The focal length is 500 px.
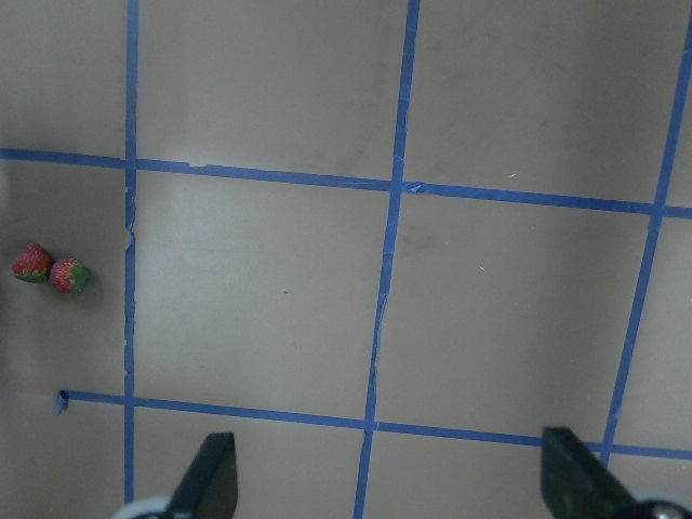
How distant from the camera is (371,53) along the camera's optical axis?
1.428 feet

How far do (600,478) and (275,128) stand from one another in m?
0.396

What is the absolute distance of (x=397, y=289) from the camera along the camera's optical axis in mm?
476

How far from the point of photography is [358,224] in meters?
0.466

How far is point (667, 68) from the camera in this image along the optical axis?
0.428 m

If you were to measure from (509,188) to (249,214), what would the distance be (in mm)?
240

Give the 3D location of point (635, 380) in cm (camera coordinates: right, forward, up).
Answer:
(27.9, 48.5, -11.5)

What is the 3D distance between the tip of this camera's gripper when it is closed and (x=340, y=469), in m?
0.390

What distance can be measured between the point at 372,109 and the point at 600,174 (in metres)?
0.212

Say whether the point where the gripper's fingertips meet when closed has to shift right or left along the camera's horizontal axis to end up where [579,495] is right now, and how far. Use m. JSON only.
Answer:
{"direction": "right", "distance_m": 0.044}

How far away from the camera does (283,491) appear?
1.720ft

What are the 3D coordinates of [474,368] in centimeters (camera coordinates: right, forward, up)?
(12.3, 48.9, -10.4)

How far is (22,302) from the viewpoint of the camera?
1.621 feet

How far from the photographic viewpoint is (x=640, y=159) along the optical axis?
0.444 metres

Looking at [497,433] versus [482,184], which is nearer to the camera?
[482,184]

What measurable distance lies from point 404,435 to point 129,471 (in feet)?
0.958

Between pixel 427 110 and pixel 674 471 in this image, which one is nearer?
pixel 427 110

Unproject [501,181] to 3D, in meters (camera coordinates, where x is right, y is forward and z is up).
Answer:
(0.139, 0.453, 0.072)

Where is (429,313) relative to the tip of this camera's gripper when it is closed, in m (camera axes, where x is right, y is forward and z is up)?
(0.066, 0.319, 0.008)

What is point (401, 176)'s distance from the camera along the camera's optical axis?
17.93 inches

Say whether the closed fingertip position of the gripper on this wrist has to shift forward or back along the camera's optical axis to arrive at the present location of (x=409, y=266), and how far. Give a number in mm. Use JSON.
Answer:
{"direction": "forward", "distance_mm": 311}

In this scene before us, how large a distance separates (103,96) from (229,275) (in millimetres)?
196

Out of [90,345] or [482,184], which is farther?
[90,345]

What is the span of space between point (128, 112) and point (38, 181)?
0.110 metres

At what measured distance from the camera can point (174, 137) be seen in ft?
1.496
